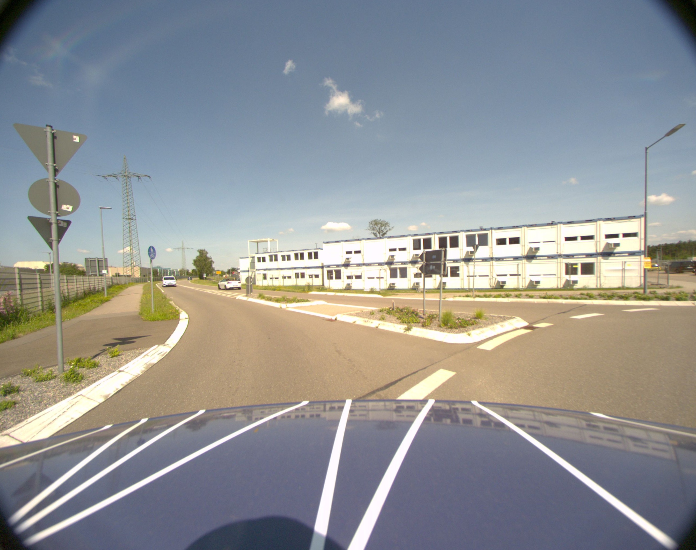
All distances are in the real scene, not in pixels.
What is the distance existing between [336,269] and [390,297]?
40.6 feet

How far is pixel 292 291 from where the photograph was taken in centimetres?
2342

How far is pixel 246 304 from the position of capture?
1424 centimetres

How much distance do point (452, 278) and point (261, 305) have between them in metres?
17.7

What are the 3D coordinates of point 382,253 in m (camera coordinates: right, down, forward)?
(3.50, -2.54, 25.86)

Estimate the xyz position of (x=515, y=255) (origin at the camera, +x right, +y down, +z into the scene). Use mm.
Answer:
(14524, -1926, 21387)

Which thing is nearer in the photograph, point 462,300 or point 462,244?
point 462,300

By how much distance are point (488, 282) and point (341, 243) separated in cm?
1522

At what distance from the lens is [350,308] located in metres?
12.1

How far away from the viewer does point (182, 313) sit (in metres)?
11.6

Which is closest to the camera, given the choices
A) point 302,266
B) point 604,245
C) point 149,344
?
point 149,344

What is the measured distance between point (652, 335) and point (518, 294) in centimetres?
1053

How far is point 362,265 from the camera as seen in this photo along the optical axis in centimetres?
2671

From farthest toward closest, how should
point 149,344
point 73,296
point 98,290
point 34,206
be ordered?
point 98,290 > point 73,296 > point 149,344 > point 34,206

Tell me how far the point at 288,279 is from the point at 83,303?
24.1 meters

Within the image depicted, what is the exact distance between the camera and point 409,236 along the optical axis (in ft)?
81.0

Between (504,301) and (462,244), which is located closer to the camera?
(504,301)

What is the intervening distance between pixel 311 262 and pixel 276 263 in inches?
260

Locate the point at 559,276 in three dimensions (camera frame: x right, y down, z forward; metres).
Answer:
(17.40, -0.13, 20.26)

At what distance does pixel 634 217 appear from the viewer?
18.4 meters

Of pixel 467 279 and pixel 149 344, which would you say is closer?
pixel 149 344

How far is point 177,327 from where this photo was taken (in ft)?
27.7

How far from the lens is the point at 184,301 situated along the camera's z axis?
56.0 ft
